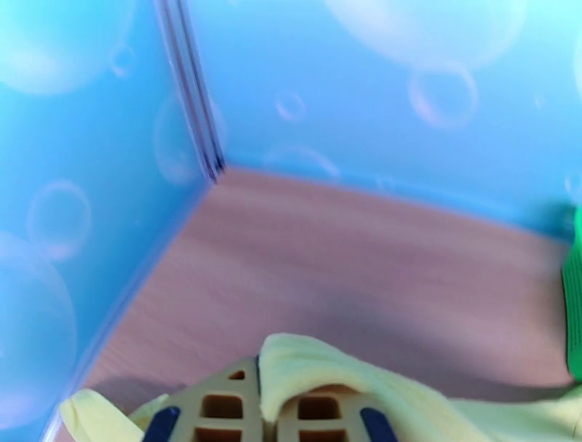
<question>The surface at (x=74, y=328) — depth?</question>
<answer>33.1 centimeters</answer>
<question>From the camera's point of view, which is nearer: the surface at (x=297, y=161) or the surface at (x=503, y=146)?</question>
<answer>the surface at (x=503, y=146)</answer>
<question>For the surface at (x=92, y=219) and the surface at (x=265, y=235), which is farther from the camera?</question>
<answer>the surface at (x=265, y=235)</answer>
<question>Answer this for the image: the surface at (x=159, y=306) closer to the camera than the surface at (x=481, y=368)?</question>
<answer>nope</answer>
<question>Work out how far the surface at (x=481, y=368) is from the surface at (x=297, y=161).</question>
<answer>43.0 centimeters</answer>
